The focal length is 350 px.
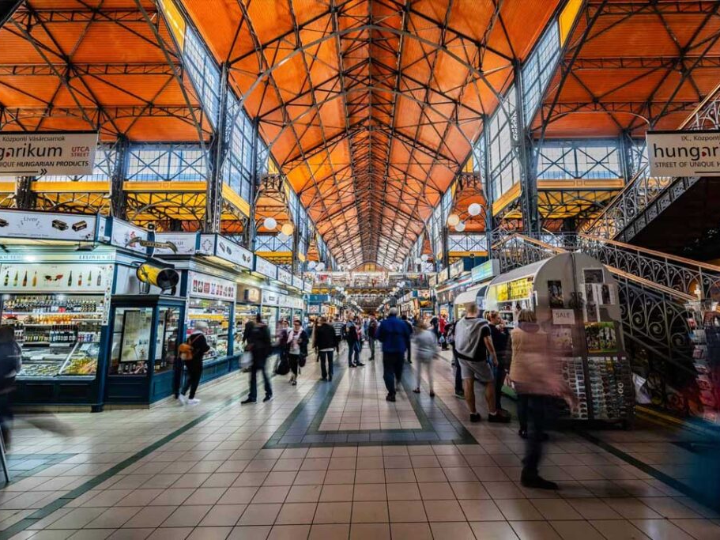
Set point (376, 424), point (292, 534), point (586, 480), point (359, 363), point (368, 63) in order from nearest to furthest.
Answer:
1. point (292, 534)
2. point (586, 480)
3. point (376, 424)
4. point (359, 363)
5. point (368, 63)

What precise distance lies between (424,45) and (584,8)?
23.0 ft

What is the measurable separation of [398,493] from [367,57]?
19949 millimetres

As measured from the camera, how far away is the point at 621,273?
6367 millimetres

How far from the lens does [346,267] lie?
5951cm

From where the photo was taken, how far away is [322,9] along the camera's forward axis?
14.1 metres

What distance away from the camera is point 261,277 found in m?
13.2

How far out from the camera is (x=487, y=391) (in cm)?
536

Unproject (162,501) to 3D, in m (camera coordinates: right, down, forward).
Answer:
(-1.80, 2.12, 3.14)

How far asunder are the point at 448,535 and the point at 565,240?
13190 mm

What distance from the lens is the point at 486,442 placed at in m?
4.47

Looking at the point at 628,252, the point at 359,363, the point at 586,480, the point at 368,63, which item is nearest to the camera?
the point at 586,480

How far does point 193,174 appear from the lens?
49.7 ft

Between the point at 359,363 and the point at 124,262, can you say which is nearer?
the point at 124,262

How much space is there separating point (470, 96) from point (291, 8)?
9668 millimetres

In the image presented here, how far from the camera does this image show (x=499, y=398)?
18.6 feet

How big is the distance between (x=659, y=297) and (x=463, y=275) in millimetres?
9558

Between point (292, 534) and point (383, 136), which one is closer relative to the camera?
point (292, 534)

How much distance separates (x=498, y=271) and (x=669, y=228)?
440 centimetres

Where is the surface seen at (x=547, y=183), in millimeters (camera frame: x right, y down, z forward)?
(8316, -3855, 15429)

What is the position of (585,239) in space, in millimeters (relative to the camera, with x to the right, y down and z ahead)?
(6455, -880, 9968)

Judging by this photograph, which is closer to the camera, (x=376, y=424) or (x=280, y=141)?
(x=376, y=424)

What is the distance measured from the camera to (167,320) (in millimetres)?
7458
